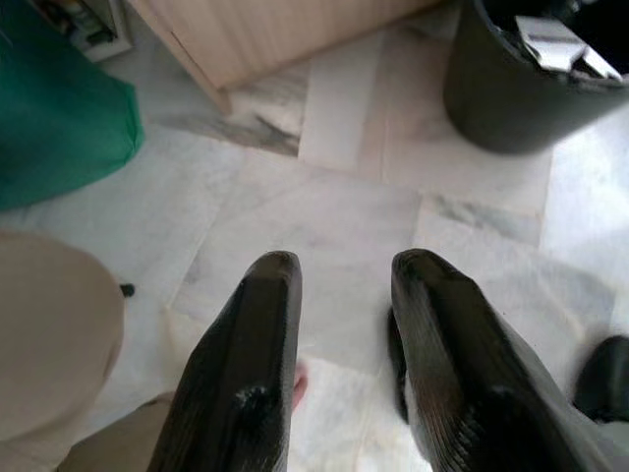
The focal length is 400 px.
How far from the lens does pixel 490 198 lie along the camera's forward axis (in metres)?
0.69

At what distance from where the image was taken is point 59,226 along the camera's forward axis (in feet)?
2.74

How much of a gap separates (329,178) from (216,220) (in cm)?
22.3

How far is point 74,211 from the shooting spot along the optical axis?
83.3 cm

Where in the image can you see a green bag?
(60,108)

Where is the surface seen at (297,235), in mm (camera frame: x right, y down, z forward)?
(-39, 0, 712)

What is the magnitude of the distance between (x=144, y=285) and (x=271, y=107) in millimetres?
414

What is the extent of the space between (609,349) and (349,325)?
406 mm

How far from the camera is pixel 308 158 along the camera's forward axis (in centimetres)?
73.1

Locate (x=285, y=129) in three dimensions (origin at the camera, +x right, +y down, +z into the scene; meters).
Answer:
(-0.063, -0.199, 0.746)

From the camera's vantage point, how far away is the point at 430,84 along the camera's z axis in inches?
29.35

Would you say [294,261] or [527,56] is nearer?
[294,261]

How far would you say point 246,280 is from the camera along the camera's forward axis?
0.255 ft

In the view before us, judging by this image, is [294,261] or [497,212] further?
[497,212]

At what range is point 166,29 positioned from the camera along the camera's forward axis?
50.3 cm

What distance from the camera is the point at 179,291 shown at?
0.73 meters

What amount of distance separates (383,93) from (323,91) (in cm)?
11.2

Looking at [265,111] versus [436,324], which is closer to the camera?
[436,324]
